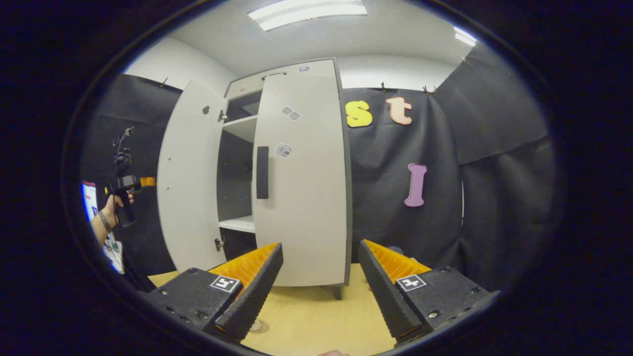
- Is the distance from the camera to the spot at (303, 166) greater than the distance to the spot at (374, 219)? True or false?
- false
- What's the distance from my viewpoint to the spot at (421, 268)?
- 3.0 inches
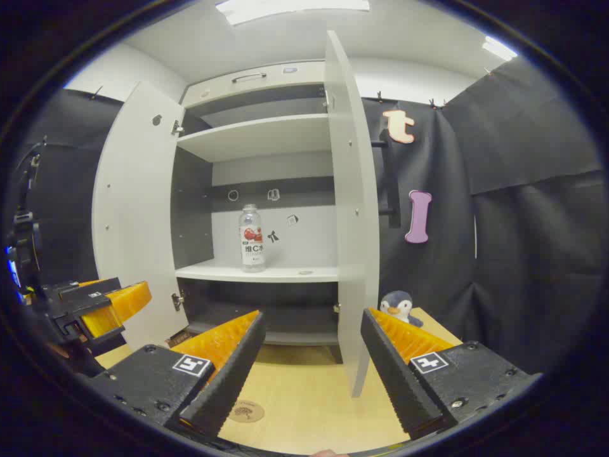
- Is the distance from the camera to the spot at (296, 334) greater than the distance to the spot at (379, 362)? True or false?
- true
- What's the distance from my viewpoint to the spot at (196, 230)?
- 26.1 inches
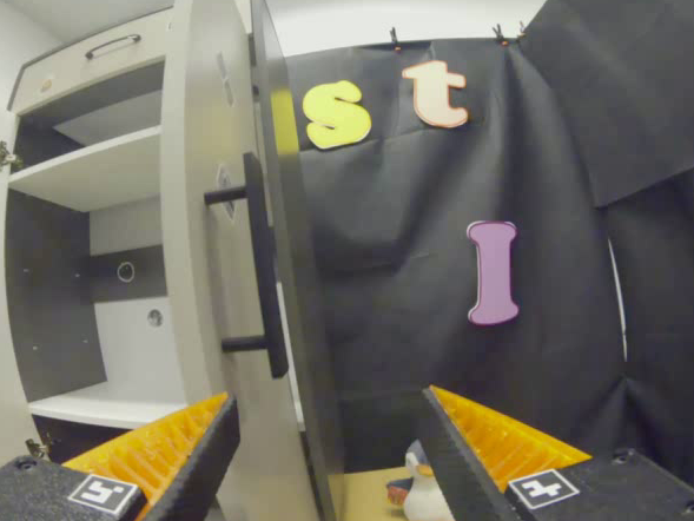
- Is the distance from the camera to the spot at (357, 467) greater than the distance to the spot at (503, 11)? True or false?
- false
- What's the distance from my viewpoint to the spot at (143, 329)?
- 27.6 inches
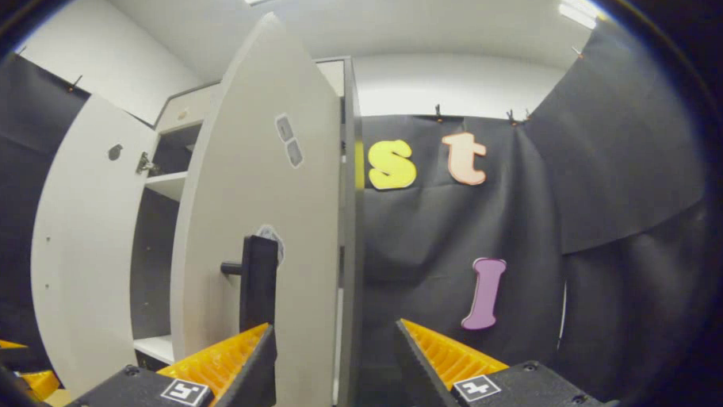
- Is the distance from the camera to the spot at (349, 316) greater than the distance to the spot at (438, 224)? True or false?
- false
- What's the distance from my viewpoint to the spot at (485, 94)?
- 44.9 inches
